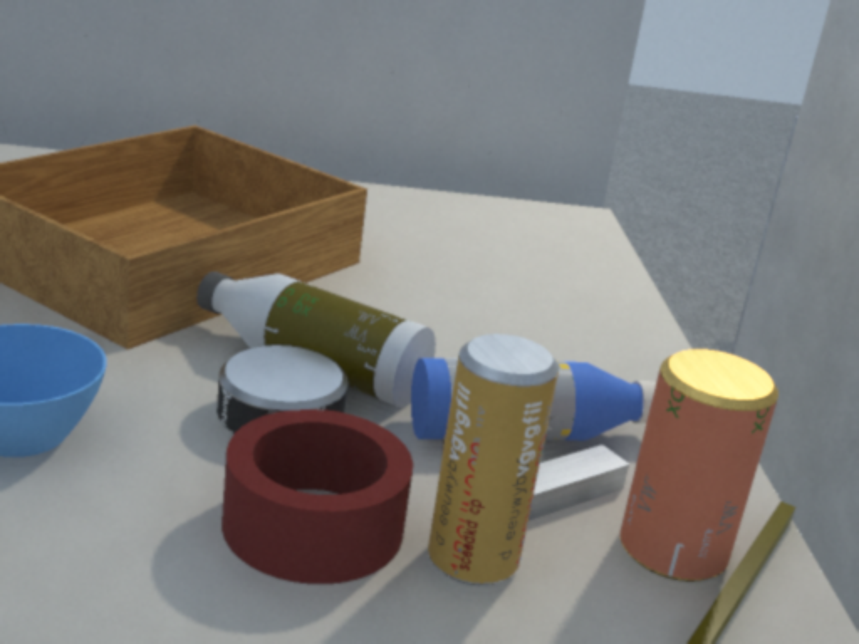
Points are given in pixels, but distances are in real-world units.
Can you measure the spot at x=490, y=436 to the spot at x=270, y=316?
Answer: 27.2 centimetres.
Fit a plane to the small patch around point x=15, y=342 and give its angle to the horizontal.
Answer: 72°.
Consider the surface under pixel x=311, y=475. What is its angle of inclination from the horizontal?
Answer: 90°.
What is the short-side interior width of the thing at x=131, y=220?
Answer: 20.6 centimetres.
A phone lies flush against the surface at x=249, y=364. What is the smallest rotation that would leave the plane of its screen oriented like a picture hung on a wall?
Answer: 90°.
